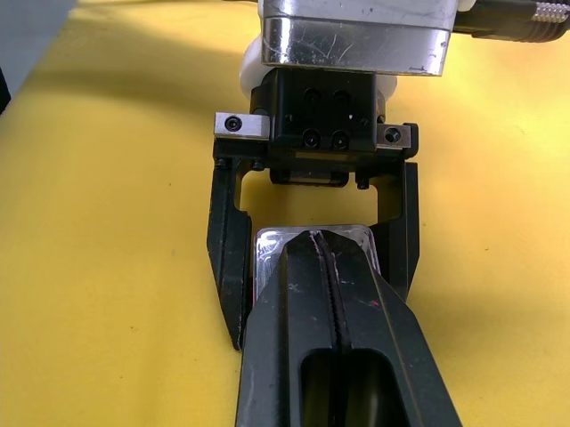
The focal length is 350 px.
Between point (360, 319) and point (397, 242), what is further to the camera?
point (397, 242)

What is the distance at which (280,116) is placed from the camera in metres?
0.114

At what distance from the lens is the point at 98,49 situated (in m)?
0.234

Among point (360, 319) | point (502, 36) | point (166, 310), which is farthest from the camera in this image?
point (166, 310)

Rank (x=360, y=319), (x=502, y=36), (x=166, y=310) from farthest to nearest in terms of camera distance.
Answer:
1. (x=166, y=310)
2. (x=502, y=36)
3. (x=360, y=319)

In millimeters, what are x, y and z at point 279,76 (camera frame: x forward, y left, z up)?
(115, 2, 45)

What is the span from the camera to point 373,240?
0.127m

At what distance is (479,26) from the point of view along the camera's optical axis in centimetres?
9.1

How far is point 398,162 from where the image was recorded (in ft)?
0.432

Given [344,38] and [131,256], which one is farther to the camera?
[131,256]

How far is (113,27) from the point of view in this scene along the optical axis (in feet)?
0.815

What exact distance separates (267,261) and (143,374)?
0.060m

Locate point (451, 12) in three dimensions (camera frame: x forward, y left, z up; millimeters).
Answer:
(76, -37, 44)

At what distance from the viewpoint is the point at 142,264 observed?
14.4 centimetres

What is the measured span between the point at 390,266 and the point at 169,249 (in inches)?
3.57

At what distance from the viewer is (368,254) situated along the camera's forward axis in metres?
0.124

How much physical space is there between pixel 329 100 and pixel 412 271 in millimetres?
67

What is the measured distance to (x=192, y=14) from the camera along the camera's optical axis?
259 millimetres

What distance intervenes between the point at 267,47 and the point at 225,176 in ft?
0.186

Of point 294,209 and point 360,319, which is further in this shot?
point 294,209

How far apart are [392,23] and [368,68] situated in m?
0.010

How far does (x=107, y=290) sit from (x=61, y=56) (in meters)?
0.182

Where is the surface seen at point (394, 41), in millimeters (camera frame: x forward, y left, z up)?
(77, -25, 38)
